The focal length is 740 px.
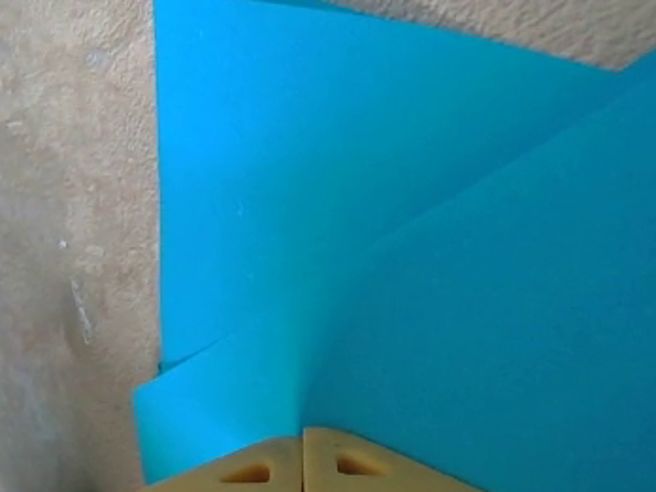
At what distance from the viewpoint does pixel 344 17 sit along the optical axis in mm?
66

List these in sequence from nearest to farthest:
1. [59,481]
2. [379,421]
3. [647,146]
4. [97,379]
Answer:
[647,146] < [379,421] < [97,379] < [59,481]

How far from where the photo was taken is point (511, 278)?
65 millimetres

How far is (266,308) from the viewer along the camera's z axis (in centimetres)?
8.8

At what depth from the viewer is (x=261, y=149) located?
78mm

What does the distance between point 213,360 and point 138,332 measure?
0.02m

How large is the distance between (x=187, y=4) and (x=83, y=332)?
0.07 m

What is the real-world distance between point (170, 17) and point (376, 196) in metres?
0.03

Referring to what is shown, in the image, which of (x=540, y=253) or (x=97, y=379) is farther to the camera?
(x=97, y=379)

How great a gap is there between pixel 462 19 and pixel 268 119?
23 mm

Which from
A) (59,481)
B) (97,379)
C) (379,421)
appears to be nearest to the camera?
(379,421)

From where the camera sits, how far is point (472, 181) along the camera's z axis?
2.53 inches

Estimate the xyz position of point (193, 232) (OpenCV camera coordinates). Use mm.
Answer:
(-17, -2, 92)

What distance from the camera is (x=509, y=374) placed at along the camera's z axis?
6.8cm

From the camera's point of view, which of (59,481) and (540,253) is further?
(59,481)

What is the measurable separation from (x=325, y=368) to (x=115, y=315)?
0.05 m

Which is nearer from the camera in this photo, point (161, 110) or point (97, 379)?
point (161, 110)

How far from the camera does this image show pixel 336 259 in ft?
0.25

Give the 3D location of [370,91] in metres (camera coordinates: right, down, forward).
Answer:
(0.004, -0.014, 0.067)

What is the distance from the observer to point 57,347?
5.39 inches

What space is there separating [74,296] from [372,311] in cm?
6.8

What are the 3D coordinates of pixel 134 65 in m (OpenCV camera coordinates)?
(-0.024, -0.023, 0.092)

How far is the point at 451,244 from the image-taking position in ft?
0.22
